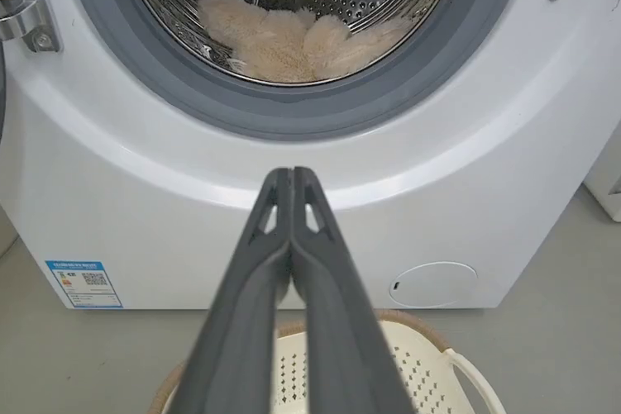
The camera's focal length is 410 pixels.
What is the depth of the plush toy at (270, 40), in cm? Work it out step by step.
Actual span ≈ 20.4 cm
Endpoints: (207, 32), (378, 56)
Apparent span = sqrt((378 - 207)^2 + (56 - 32)^2) = 173 px
Depth = focal length * actual span / apparent span = 410 * 20.4 / 173 = 48.3 cm
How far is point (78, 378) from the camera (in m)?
0.515
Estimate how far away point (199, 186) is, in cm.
42.3
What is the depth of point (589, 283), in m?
0.646
